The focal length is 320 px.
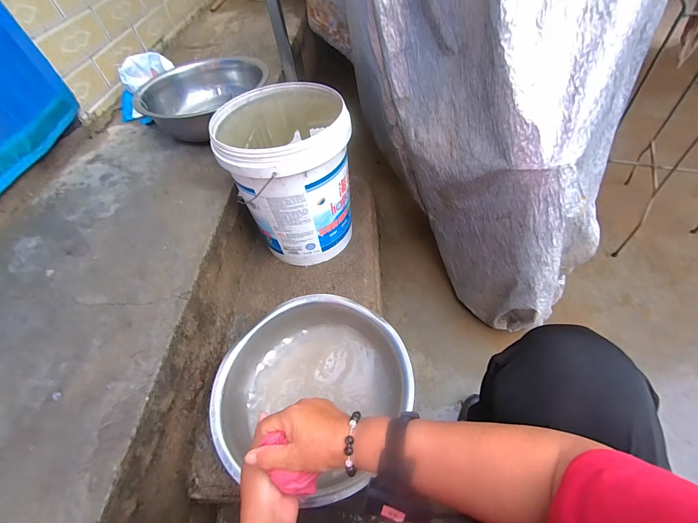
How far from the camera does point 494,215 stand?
0.64m

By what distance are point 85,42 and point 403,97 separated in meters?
1.14

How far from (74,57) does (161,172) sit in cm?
59.0

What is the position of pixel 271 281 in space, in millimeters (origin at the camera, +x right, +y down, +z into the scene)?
(-213, 54, 872)

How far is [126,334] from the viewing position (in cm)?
55.6

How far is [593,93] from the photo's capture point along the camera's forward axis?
1.575 feet

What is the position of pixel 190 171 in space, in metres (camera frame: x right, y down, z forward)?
(-0.431, -0.245, 0.865)

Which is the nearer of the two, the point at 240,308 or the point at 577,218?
the point at 577,218

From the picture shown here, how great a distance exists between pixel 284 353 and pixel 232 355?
11.6cm

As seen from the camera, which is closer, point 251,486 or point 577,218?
point 251,486

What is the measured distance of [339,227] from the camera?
0.84 meters

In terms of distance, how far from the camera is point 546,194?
538mm

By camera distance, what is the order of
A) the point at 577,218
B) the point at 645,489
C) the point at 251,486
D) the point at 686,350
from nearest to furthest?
the point at 645,489, the point at 251,486, the point at 577,218, the point at 686,350

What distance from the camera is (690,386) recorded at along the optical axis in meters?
0.74

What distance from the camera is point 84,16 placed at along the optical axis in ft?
3.58

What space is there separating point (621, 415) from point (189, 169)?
0.98 meters

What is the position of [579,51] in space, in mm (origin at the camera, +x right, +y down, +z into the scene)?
(346, -316, 478)

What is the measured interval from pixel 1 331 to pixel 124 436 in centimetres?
35.9

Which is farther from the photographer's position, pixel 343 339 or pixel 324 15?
pixel 324 15

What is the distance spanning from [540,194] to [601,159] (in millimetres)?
255

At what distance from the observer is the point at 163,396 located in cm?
51.8

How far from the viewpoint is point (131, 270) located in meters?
0.65

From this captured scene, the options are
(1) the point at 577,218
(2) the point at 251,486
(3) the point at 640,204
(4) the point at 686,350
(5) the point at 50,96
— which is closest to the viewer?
(2) the point at 251,486
